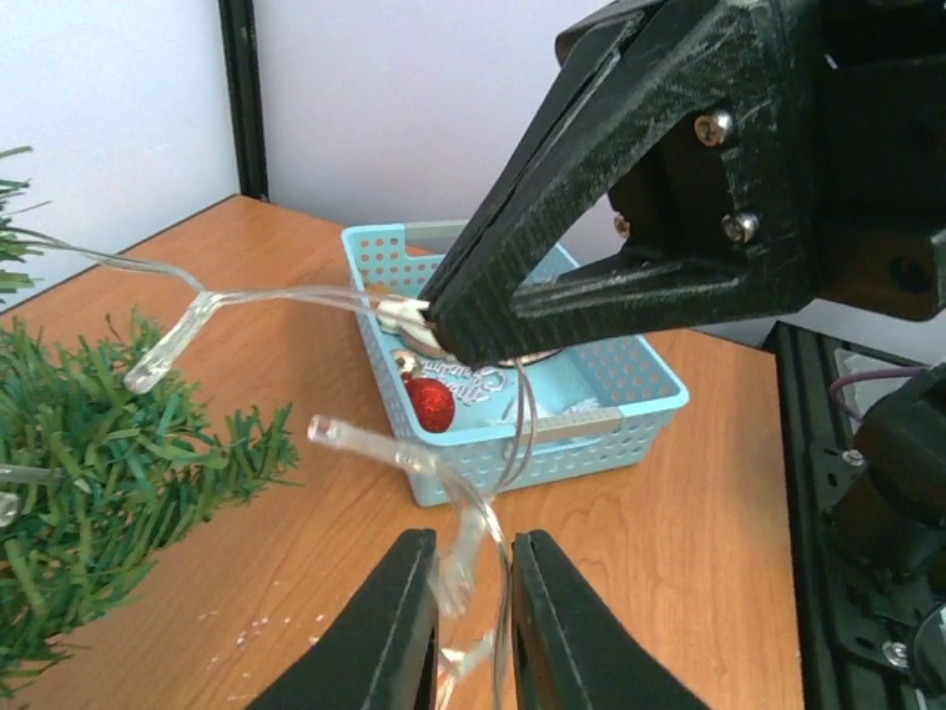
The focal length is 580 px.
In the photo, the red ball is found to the left of the gripper.
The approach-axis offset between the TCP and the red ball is 31.4 cm.
